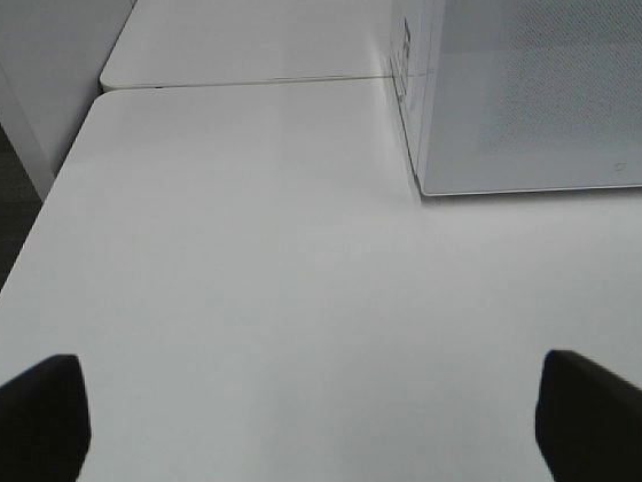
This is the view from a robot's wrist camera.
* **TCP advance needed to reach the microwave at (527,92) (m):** 0.36
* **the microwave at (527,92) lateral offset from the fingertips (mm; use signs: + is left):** -176
